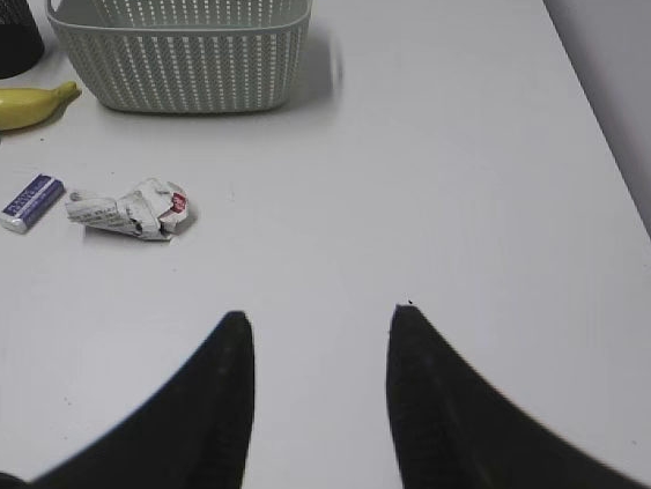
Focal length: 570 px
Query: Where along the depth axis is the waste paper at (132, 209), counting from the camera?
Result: Maybe 40.6 cm.
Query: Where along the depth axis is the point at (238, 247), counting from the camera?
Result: Maybe 41.9 cm.
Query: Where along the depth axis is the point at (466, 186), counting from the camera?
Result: Maybe 46.3 cm.
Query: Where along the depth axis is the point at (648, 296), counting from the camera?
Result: Maybe 40.7 cm.
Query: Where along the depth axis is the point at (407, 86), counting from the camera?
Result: Maybe 53.7 cm.
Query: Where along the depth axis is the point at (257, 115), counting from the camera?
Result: Maybe 50.6 cm.
